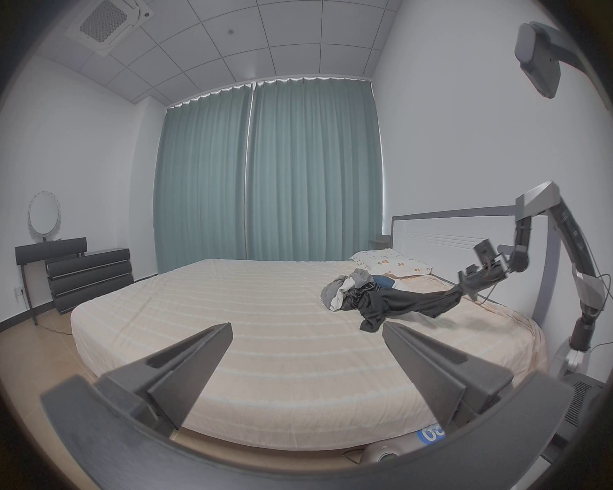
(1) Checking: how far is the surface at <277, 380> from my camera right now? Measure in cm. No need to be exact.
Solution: 31
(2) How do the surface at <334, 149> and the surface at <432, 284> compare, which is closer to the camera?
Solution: surface at <432, 284>
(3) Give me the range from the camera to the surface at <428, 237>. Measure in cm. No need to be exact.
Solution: 102
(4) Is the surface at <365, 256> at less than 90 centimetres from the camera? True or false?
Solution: False
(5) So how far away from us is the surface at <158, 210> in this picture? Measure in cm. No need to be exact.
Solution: 200
